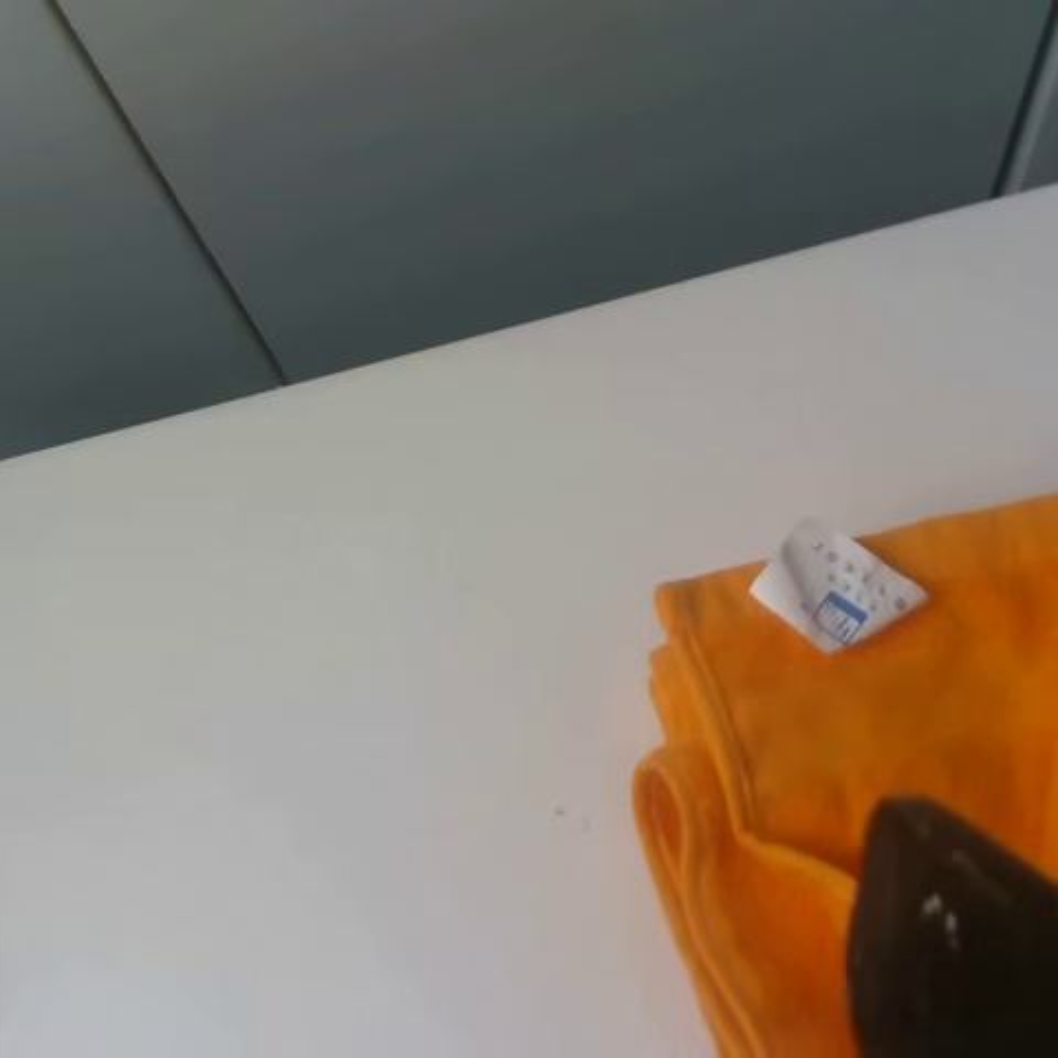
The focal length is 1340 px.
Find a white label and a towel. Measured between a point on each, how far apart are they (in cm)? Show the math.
White label: at (825, 583), depth ≈ 37.8 cm
Towel: at (790, 737), depth ≈ 36.5 cm
Difference in the image plane ≈ 4.4 cm
Depth difference = 37.8 - 36.5 = 1.3 cm
Straight-line distance = sqrt(difference in the image plane^2 + depth difference^2) = sqrt(4.4^2 + 1.3^2) = 4.6 cm
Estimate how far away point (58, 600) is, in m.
0.502
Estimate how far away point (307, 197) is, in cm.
61.9
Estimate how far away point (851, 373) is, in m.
0.459
